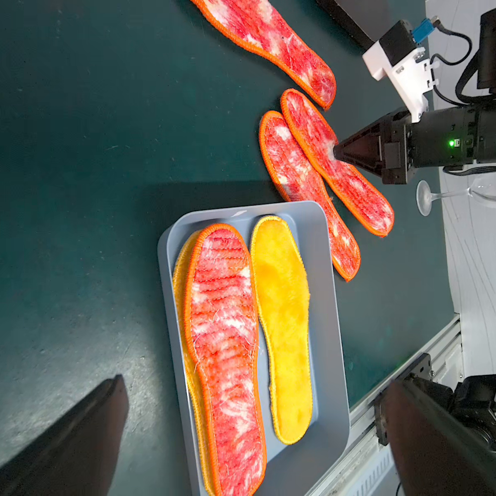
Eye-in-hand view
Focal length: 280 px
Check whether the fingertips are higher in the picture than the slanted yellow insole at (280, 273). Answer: No.
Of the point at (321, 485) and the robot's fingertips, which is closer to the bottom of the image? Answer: The point at (321, 485).
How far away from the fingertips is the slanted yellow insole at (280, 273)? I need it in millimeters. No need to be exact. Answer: 205 mm.
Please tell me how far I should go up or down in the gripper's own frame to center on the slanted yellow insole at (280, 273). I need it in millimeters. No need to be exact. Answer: Down: 76 mm.
